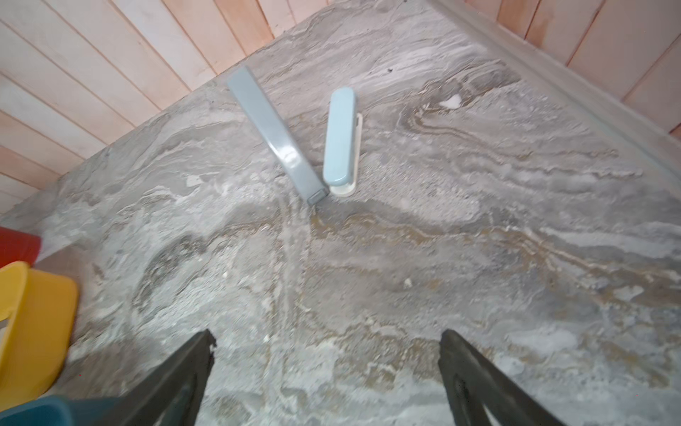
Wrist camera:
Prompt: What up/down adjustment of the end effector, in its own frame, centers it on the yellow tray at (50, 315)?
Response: down: 156 millimetres

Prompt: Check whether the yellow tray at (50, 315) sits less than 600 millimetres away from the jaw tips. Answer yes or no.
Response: yes

